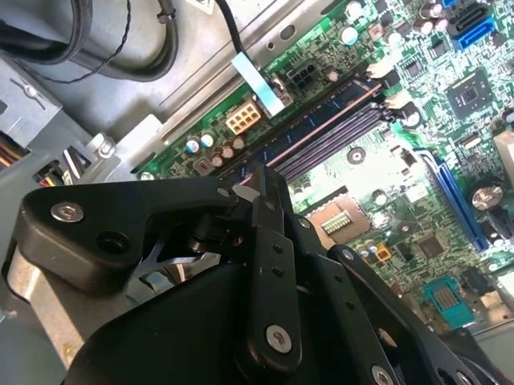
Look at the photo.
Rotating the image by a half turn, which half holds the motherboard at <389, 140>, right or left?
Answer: left
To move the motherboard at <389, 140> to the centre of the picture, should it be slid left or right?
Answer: left
